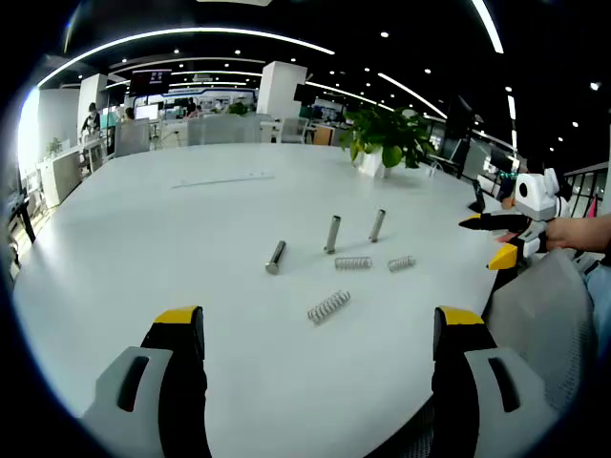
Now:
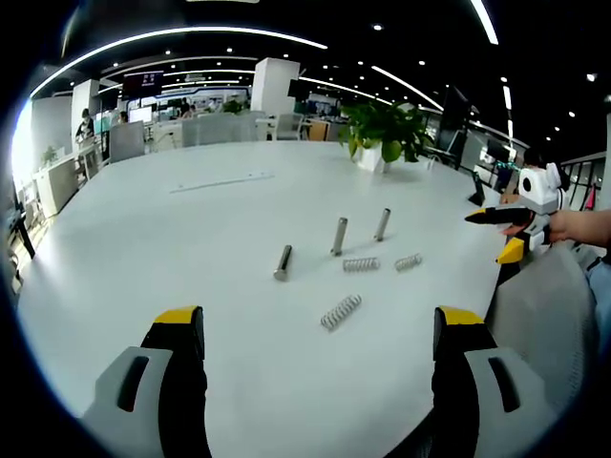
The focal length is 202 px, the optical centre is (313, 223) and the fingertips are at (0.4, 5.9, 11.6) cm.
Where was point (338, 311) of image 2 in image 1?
[326, 306]
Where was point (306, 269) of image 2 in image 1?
[299, 265]
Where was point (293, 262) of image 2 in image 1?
[286, 257]
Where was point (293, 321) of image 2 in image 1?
[282, 313]
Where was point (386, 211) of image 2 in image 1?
[380, 212]
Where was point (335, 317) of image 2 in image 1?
[323, 311]
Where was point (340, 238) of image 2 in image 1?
[333, 235]
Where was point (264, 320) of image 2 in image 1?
[254, 312]
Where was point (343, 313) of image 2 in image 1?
[331, 308]
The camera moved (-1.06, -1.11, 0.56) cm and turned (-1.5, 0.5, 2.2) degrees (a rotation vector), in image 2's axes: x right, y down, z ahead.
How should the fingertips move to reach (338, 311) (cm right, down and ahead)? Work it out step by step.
Same point in image 1: (326, 306)
Lens distortion: too large to triangulate
Depth by eye ≈ 19.7 cm
Right of the camera ≈ 2.6 cm
Down from the camera ≈ 9.3 cm
From the fingertips = (right, down, depth) - fingertips = (2.6, 9.3, 19.7) - (0.4, 5.9, 11.6) = (2.2, 3.4, 8.1) cm
Would the fingertips close on that exact spot? no
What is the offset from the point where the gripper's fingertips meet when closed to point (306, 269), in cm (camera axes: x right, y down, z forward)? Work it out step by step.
Same point in image 1: (299, 265)
Lens distortion: small
With the camera's turn undone = (299, 265) rotated by (1.5, -0.5, -2.2) degrees = (299, 260)
Shift in y = 260 - 269 = -9 px, too small to triangulate
Depth by eye ≈ 25.7 cm
Right of the camera ≈ -0.8 cm
Down from the camera ≈ 6.0 cm
From the fingertips = (right, down, depth) - fingertips = (-0.8, 6.0, 25.7) - (0.4, 5.9, 11.6) = (-1.2, 0.1, 14.1) cm
Would the fingertips close on that exact spot? no
